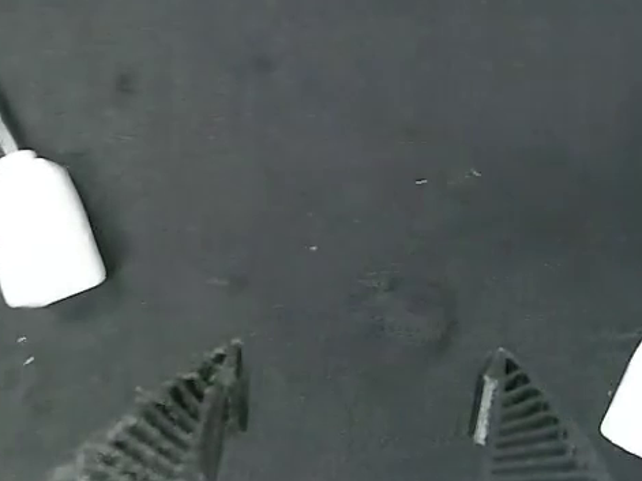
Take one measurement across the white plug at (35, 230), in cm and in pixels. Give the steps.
Actual size ≈ 5.5 cm
Endpoints: (9, 154), (59, 299)
Apparent size = sqrt((59 - 9)^2 + (299 - 154)^2) = 153 px
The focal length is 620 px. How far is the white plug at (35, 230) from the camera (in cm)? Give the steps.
Distance = focal length * actual size / apparent size = 620 * 5.5 / 153 = 22.3 cm
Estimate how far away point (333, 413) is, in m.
0.237
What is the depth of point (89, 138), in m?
0.236
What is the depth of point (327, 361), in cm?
23.5
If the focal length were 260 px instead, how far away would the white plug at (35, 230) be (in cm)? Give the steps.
Distance = focal length * actual size / apparent size = 260 * 5.5 / 153 = 9.3 cm
